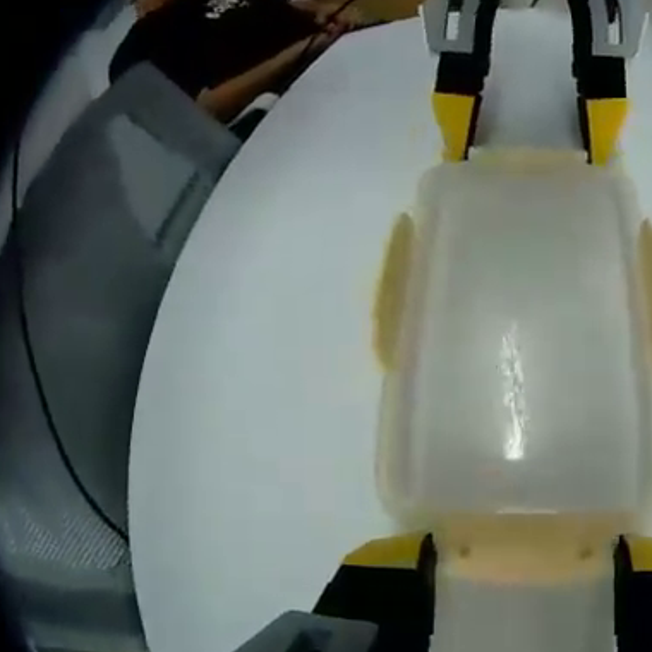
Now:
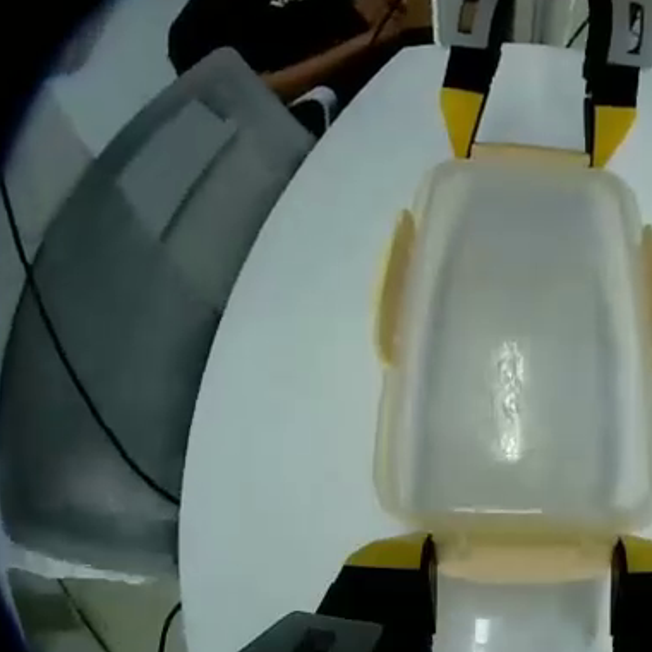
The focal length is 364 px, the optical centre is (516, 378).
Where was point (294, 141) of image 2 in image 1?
[222, 145]
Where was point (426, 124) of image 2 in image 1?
[363, 100]
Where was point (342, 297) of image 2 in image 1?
[254, 315]
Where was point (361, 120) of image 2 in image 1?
[294, 111]
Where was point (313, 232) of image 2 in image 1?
[230, 240]
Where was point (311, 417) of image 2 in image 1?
[227, 474]
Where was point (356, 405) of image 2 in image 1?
[272, 457]
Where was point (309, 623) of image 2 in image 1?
on the gripper
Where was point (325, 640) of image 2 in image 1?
on the gripper
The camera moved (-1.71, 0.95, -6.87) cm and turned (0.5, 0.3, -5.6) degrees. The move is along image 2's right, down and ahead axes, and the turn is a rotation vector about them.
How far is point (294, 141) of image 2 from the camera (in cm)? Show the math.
Same point in image 1: (222, 145)
Lens distortion: too large to triangulate
Depth ≈ 26.7 cm
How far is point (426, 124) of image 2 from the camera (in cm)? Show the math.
Same point in image 1: (363, 100)
Lens distortion: too large to triangulate
Depth ≈ 28.6 cm
